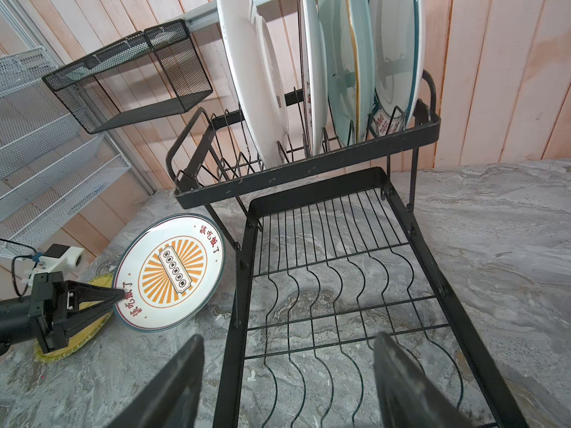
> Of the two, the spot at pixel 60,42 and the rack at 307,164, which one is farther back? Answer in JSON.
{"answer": "spot at pixel 60,42"}
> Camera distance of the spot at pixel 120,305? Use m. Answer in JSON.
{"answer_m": 0.396}
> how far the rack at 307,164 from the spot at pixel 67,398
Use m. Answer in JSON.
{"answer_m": 0.543}
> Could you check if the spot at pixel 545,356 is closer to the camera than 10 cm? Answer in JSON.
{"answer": false}
